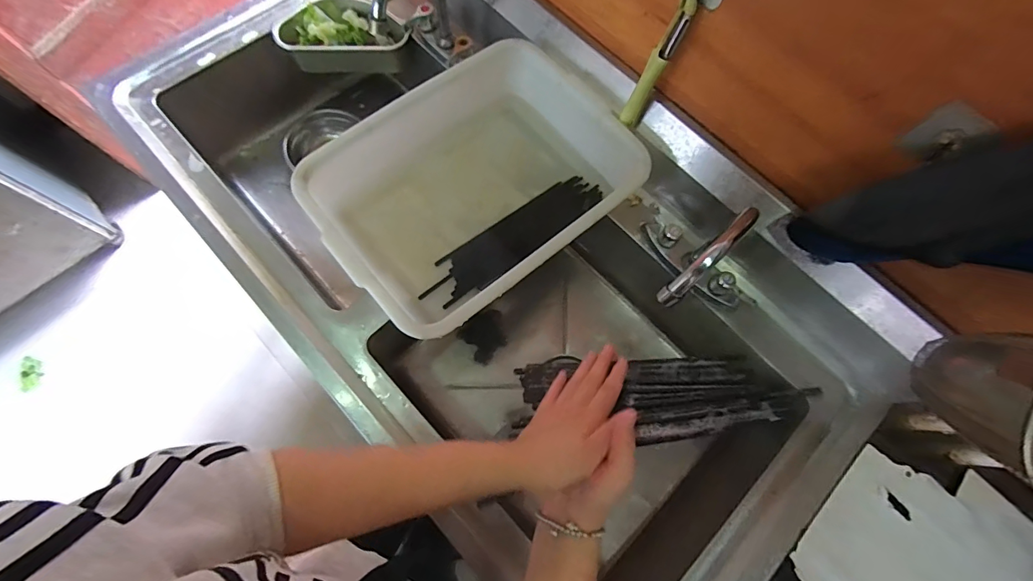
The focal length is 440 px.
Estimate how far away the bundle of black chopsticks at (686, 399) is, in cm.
40.8
